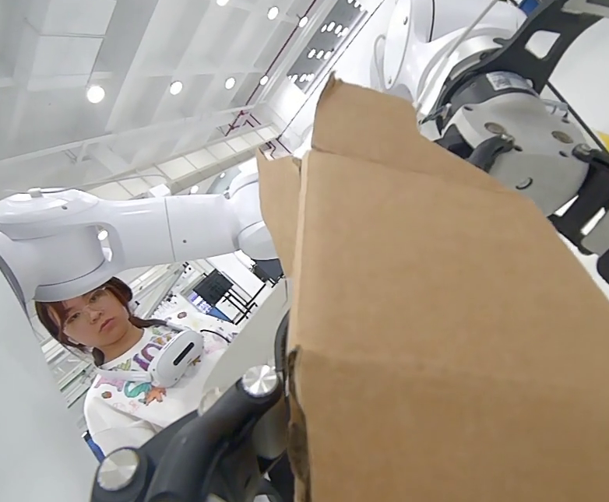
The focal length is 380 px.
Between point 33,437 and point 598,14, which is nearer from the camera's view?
point 598,14

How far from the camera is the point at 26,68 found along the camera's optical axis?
13.828 ft

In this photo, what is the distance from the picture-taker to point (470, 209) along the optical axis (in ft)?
0.342

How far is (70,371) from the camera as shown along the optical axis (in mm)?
4835

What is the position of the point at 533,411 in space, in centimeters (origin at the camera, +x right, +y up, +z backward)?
(3.8, -2.6, -5.7)

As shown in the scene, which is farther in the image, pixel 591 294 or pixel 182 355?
pixel 182 355

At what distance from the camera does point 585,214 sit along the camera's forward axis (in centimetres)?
19.0

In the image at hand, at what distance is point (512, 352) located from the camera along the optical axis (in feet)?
0.213

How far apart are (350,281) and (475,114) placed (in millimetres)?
172

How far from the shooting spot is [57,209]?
1.496 ft

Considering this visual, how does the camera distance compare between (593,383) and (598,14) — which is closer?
(593,383)

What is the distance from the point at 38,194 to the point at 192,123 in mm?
6468

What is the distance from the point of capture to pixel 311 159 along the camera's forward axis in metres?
0.115

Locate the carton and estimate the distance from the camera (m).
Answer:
[455,387], 0.059 m

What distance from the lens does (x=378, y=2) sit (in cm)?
548.4

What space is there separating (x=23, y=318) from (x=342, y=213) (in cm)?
38.5

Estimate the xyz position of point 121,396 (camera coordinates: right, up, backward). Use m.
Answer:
(-0.417, -0.329, -0.842)

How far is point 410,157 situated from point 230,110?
23.070ft
